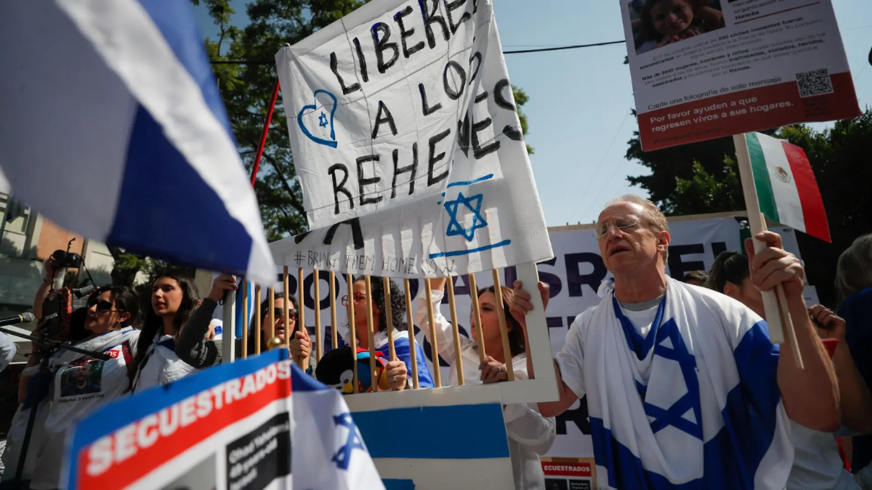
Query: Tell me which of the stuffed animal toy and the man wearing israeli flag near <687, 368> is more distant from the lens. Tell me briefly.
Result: That would be the stuffed animal toy.
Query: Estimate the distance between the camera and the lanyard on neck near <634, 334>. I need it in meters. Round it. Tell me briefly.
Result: Close to 1.7 metres.
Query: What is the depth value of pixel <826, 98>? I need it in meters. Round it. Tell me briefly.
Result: Maybe 1.5 metres.
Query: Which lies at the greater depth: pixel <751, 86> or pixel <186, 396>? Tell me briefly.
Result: Pixel <751, 86> is further away.
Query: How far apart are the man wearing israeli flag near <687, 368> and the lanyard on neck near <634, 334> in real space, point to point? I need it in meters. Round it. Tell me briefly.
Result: approx 0.2 metres
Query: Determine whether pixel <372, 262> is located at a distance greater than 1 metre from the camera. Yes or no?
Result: yes
